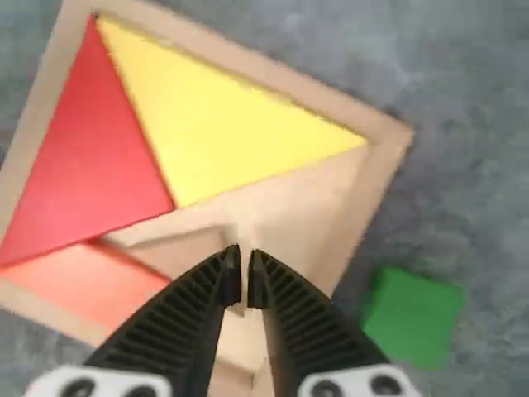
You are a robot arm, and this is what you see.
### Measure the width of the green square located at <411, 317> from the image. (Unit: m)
0.033

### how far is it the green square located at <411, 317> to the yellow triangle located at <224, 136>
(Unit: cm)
9.7

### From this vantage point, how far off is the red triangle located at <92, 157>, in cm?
13.1

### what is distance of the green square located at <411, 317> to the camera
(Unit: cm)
14.3

